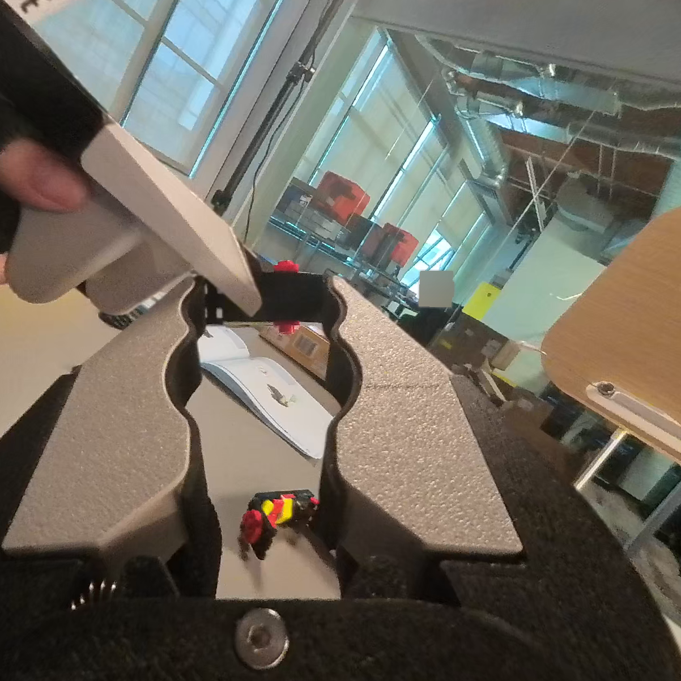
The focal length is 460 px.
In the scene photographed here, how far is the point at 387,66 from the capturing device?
15.129 feet

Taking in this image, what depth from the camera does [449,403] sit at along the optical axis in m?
0.092

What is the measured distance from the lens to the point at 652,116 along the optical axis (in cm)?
390.2

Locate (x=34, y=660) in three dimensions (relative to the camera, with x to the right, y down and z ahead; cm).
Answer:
(-3.3, 3.4, 4.5)

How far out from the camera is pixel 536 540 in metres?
0.070

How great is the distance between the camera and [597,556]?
70 millimetres

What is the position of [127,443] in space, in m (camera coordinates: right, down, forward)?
(-0.037, 0.018, 0.074)

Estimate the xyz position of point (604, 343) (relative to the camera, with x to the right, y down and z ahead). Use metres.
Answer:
(0.240, 0.000, 0.479)

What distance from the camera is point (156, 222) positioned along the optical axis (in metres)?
0.117

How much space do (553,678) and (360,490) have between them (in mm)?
30

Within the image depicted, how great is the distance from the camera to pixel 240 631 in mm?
52

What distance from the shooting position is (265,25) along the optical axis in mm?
3265

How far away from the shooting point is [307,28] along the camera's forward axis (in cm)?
335.9
